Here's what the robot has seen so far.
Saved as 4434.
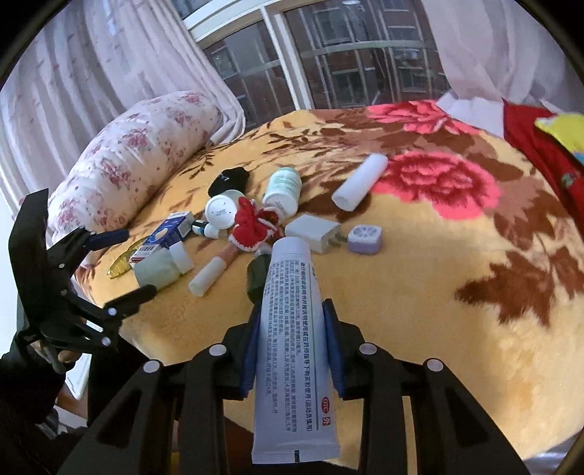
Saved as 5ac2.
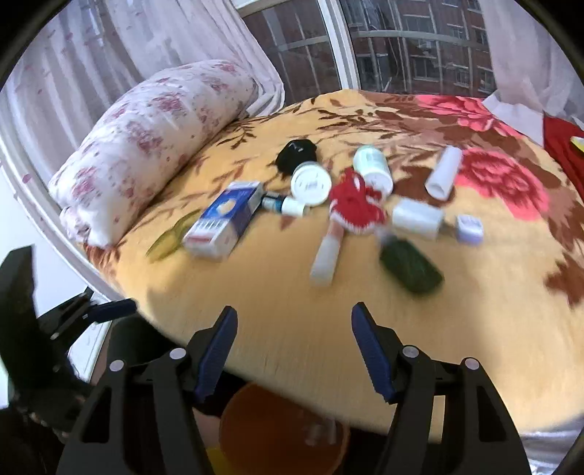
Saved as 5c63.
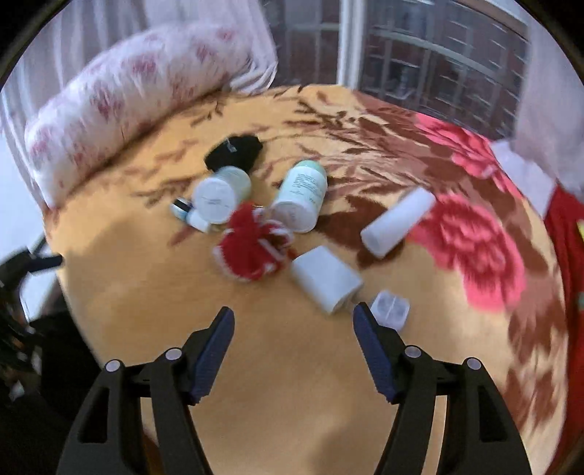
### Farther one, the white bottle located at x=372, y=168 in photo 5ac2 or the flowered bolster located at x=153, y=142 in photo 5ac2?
The flowered bolster.

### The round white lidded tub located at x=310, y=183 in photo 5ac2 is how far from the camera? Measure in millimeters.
Around 246 mm.

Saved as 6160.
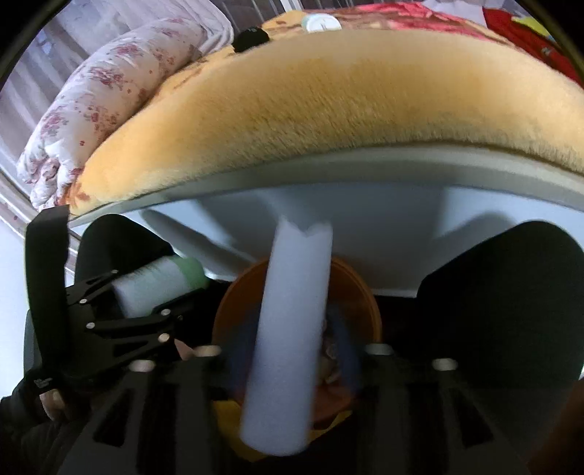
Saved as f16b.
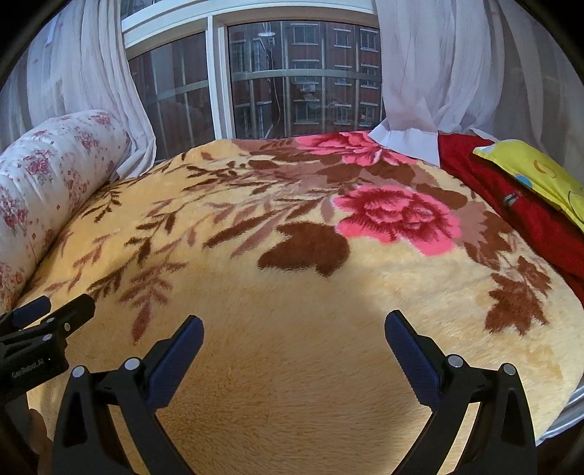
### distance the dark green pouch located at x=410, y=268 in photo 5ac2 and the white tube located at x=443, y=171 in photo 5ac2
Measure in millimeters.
Around 181 mm.

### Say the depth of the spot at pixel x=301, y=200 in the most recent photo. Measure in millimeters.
Around 320 mm.

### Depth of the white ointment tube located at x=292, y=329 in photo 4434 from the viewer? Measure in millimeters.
Around 96 mm.

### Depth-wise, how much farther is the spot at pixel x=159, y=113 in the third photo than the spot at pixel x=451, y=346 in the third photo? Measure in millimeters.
Around 223 mm.

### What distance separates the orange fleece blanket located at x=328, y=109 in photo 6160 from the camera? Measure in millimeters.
Around 96 mm.

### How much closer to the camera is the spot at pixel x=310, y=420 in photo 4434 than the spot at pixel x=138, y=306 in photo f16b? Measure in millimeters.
114 mm.

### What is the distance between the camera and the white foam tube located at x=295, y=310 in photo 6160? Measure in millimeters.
Around 109 mm.

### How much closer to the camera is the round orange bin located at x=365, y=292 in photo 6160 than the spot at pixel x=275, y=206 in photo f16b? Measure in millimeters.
41 mm.

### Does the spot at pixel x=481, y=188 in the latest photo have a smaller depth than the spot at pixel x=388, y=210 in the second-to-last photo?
No.

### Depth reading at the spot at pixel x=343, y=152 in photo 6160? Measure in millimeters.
Around 122 mm.

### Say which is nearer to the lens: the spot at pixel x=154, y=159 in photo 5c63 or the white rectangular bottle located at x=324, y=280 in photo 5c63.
The white rectangular bottle located at x=324, y=280 in photo 5c63.

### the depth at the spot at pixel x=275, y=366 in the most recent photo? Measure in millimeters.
Around 132 mm.

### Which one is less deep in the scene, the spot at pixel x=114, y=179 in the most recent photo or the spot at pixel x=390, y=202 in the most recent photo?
The spot at pixel x=390, y=202 in the most recent photo.

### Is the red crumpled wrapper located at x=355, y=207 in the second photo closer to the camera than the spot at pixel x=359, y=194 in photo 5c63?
Yes.

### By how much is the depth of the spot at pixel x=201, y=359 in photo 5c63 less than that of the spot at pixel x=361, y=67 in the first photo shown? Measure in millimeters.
428 mm.

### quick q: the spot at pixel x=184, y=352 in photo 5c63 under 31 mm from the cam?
No.

